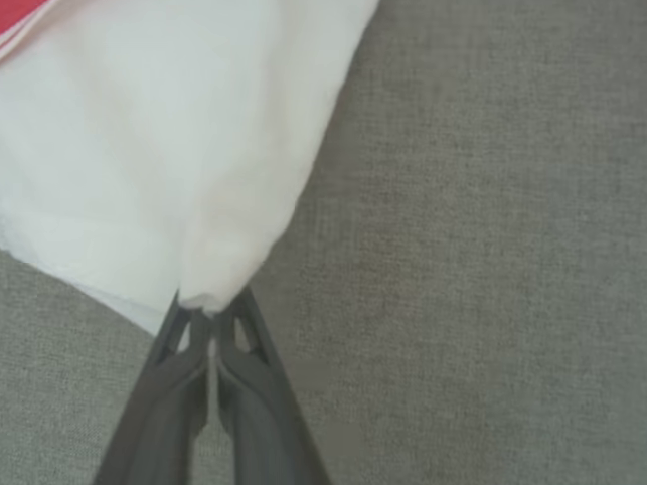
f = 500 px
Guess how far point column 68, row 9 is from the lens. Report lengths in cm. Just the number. 15.8
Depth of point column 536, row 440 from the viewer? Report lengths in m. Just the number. 0.163
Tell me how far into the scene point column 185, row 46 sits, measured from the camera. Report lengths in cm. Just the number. 15.2
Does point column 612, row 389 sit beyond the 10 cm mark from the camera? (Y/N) Y
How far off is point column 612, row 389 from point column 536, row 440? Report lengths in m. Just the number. 0.027
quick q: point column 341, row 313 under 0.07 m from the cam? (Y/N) N
